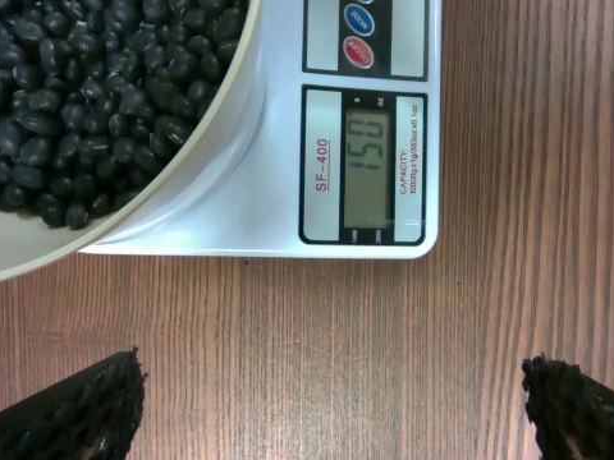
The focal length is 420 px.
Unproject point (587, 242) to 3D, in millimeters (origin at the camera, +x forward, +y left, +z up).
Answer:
(191, -138, -6)

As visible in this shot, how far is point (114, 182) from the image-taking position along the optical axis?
0.148m

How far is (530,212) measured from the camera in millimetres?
193

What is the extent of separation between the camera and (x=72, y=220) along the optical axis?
0.151 meters

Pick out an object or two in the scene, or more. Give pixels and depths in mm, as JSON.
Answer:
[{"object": "white bowl", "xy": [88, 217], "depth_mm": 152}, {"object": "white scale", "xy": [255, 155], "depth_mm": 176}]

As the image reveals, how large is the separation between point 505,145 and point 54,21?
7.57 inches

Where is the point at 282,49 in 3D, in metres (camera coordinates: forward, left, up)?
(0.177, 0.010, 0.076)

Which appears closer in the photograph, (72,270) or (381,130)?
(381,130)

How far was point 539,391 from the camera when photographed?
93mm

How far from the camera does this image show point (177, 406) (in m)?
0.204

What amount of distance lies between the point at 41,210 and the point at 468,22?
200mm

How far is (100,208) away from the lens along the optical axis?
15.1cm

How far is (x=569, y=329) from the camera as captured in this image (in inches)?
7.53

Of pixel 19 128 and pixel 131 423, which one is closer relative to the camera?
pixel 131 423

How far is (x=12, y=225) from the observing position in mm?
153

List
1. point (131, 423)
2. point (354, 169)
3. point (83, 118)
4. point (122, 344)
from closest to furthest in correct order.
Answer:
1. point (131, 423)
2. point (83, 118)
3. point (354, 169)
4. point (122, 344)

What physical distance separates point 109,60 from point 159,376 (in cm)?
14.0

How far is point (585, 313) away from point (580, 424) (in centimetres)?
14.3
